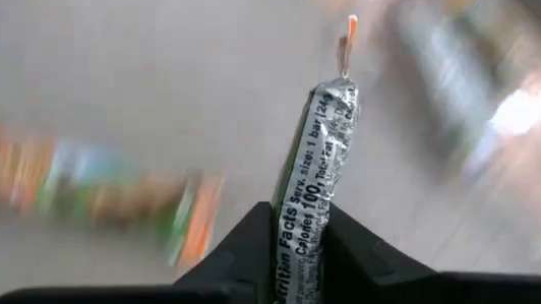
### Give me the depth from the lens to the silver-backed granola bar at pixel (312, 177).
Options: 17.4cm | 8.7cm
8.7cm

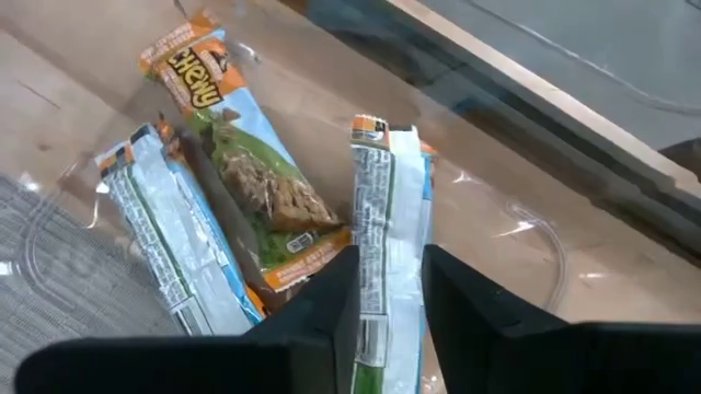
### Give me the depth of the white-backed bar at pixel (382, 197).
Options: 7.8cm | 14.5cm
14.5cm

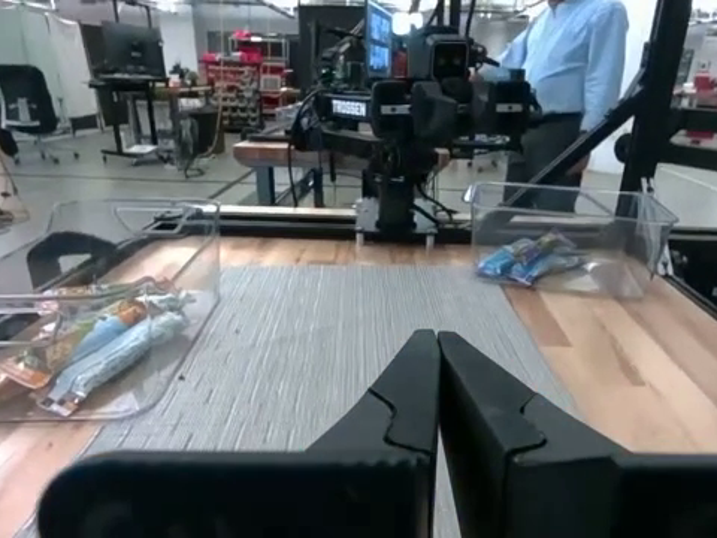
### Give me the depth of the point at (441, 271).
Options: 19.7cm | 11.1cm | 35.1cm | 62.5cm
62.5cm

